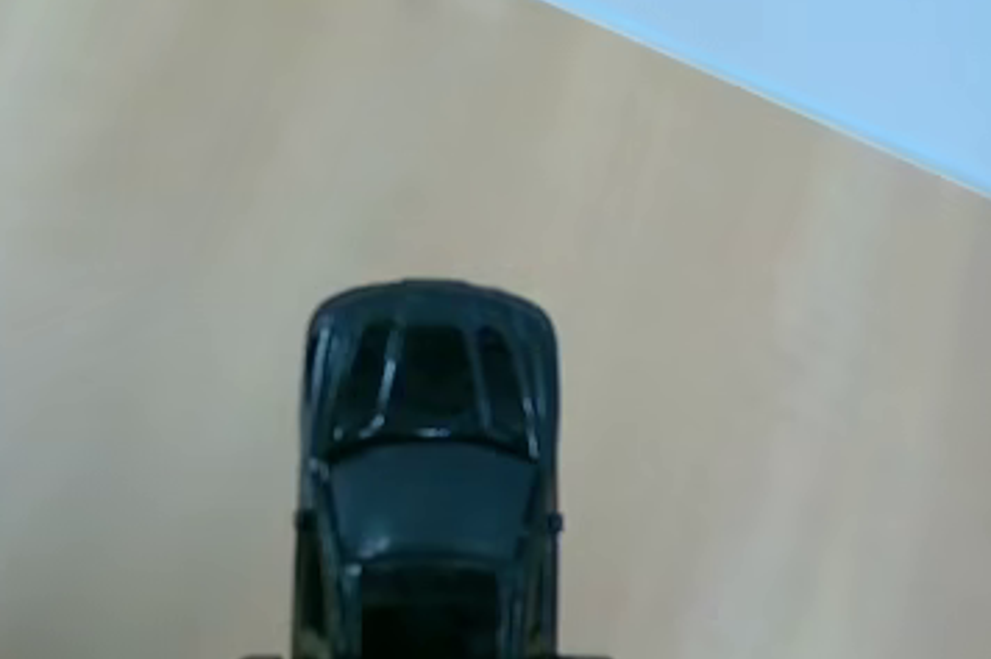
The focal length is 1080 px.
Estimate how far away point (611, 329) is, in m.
0.288
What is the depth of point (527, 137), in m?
0.303
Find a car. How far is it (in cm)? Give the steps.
Position in the image: (432, 485)
Endpoints: (296, 609), (555, 617)
Span in pixels = sqrt((555 - 296)^2 + (617 - 609)^2) = 259 px
True span ≈ 2.6 cm
Distance from the camera = focal length * true span / span in pixels = 1080 * 2.6 / 259 = 10.8 cm
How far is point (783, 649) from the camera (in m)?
0.267
